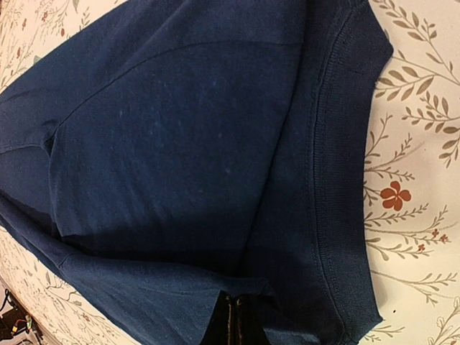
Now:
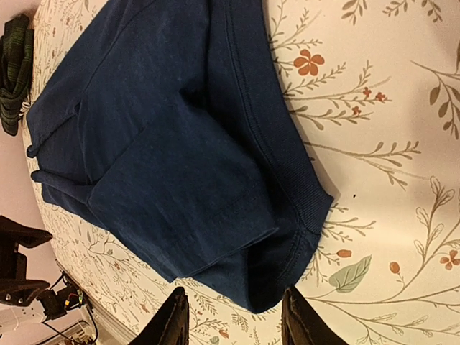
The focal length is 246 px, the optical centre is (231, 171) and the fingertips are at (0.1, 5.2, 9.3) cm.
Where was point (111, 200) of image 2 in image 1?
[95, 284]
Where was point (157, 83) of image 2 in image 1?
[189, 164]
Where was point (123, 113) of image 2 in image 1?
[120, 178]
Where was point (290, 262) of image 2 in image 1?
out of view
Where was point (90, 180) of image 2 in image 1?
[61, 234]
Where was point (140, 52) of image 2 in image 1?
[162, 107]
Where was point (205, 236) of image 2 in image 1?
out of view
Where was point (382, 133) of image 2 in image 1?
[434, 267]
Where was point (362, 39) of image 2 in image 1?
[449, 184]
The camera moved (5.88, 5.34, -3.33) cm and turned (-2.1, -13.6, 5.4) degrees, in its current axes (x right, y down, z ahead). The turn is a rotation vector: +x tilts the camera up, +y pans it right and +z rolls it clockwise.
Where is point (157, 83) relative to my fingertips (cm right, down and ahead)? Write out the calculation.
Same point in image 1: (189, 164)
Lens distortion: small
Corrected for the turn = (189, 164) rotated by (2.1, 13.6, -5.4) degrees = (247, 156)
Parallax in x = 247 − 157 = 90 px
Pixels from centre = 247 − 231 = 16 px
Depth = (focal length × move right − pixels from centre × move ahead) ÷ parallax = (246 × 5.88 − 16 × (-3.33)) ÷ 90 = (1446.48 − (-53.28)) ÷ 90 = 1499.76 ÷ 90 = 16.7 cm
Right of the camera ≈ -5.4 cm
Down from the camera ≈ -6.4 cm
Offset = (right, down, depth) − fingertips = (-5.4, -6.4, 16.7) − (0.1, 5.2, 9.3) = (-5.5, -11.6, 7.4) cm
Between the fingers? no
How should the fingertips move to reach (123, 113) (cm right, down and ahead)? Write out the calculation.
Same point in image 1: (120, 178)
Lens distortion: too large to triangulate
Estimated depth ≈ 19.2 cm
Right of the camera ≈ -9.2 cm
Down from the camera ≈ -4.9 cm
Offset = (right, down, depth) − fingertips = (-9.2, -4.9, 19.2) − (0.1, 5.2, 9.3) = (-9.3, -10.1, 9.9) cm
Between the fingers? no
